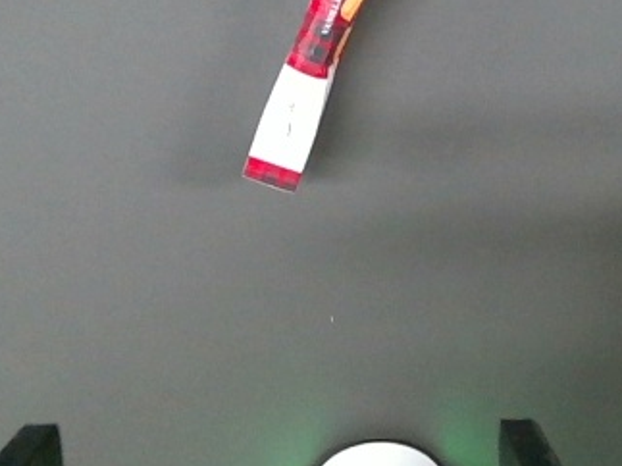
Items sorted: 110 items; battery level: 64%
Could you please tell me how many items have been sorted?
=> 110 items
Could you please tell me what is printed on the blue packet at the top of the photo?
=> The packet at the top is actually red and white rather than blue, and its printing is too unclear to read fully.
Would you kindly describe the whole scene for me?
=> A plain grey surface fills most of the view, with a slim packet partly in view at the top. At the bottom edge there is a white rounded object with a faint green glow beside it, and dark gripper tips show in the two lower corners.
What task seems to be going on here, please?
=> Possibly picking up a packet
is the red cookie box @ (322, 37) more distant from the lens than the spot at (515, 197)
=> No
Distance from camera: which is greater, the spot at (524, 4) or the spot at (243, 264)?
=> The spot at (243, 264)
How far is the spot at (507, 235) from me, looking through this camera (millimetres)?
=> 675 millimeters
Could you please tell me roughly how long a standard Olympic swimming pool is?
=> A standard Olympic swimming pool is 50 metres long.
